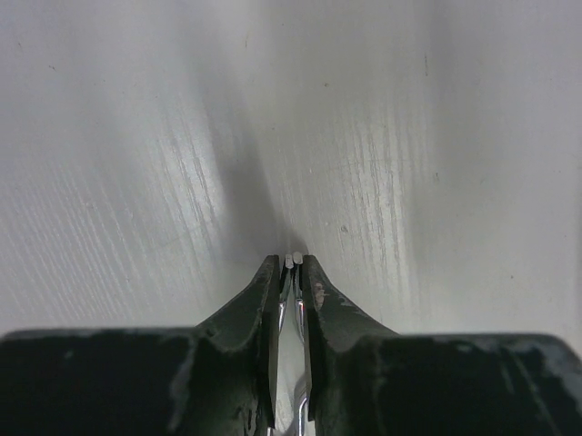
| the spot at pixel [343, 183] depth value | 5.6 inches |
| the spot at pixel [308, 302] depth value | 3.8 inches |
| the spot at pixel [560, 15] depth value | 5.1 inches |
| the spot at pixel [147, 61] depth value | 4.9 inches |
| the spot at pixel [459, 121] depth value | 5.5 inches |
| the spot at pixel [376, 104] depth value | 5.3 inches |
